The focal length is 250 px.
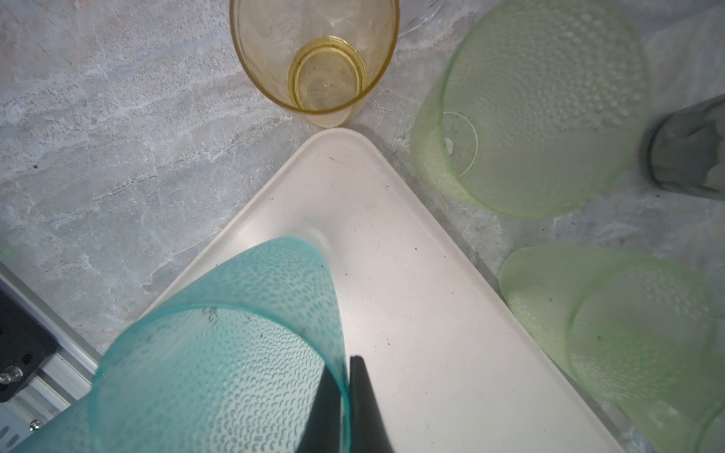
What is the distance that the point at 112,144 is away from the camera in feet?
0.640

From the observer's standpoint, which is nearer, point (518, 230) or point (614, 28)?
point (614, 28)

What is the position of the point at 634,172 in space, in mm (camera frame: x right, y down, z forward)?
(219, -38, 191)

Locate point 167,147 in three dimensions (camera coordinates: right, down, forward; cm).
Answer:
(-13.4, -5.7, 19.4)

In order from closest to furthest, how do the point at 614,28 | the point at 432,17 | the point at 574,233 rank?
the point at 614,28 < the point at 432,17 < the point at 574,233

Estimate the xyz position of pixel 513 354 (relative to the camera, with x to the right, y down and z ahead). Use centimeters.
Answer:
(14.1, 10.0, 21.0)

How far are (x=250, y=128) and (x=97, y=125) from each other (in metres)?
0.117

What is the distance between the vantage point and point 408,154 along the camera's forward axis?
0.192 meters

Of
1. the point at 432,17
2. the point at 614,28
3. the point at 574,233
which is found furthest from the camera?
the point at 574,233

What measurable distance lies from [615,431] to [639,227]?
0.168m

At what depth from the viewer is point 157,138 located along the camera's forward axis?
19.4 centimetres

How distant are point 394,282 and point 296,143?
12.6 cm

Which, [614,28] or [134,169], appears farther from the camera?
[134,169]

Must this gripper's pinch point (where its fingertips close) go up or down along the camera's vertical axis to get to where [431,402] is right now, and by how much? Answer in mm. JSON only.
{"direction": "down", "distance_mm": 92}

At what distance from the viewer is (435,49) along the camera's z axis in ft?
0.593

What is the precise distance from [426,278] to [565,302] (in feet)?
0.285

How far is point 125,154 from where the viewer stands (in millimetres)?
196

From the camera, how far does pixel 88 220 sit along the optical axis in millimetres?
204

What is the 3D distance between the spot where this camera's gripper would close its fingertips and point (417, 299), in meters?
0.126

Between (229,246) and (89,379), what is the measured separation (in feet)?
0.585

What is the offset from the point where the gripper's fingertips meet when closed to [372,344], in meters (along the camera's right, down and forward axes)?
(0.025, 0.041, 0.117)

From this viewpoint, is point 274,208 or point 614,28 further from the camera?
point 274,208

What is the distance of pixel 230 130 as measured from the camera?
0.192 m

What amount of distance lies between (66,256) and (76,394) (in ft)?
0.394

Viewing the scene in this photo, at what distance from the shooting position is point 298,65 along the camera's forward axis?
18.1 centimetres

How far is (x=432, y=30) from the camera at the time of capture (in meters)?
0.179

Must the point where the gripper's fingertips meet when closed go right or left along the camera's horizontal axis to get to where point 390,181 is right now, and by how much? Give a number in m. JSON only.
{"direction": "right", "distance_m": 0.036}
